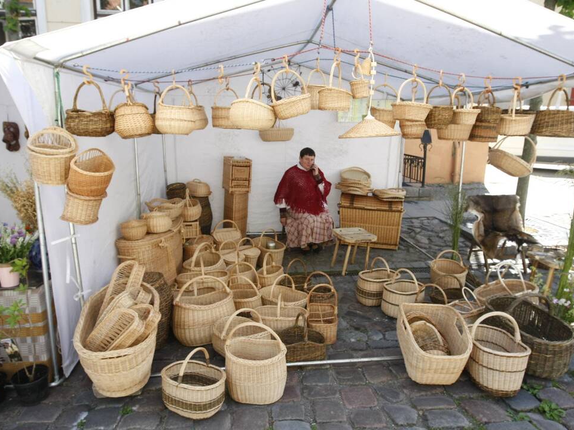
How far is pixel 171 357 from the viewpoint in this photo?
3446mm

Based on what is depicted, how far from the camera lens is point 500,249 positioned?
530 cm

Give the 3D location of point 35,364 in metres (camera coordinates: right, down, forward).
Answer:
(-1.85, 1.11, 3.04)

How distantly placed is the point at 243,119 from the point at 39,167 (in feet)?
4.50

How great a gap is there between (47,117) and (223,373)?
2153mm

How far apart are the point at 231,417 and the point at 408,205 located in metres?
7.74

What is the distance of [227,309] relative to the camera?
11.5ft

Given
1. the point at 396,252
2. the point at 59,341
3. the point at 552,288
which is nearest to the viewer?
the point at 59,341

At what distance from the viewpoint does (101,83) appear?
397cm

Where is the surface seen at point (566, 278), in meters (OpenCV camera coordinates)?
(2.61, 0.59, 3.70)

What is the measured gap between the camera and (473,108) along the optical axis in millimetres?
4021

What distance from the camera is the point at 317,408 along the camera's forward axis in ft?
9.31

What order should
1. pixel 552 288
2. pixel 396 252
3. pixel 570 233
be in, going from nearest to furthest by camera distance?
pixel 570 233 → pixel 552 288 → pixel 396 252

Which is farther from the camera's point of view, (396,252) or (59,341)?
(396,252)

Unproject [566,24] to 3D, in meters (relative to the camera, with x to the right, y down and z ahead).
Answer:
(2.12, -1.45, 3.00)

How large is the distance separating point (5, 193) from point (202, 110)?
1.75 m

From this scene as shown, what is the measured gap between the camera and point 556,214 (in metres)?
8.51

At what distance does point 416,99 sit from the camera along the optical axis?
6201 millimetres

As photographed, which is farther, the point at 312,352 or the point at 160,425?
the point at 312,352

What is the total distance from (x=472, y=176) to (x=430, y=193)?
8.11 feet

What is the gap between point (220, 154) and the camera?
667 cm

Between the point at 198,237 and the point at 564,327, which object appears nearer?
the point at 564,327

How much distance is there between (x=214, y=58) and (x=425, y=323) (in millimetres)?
3599
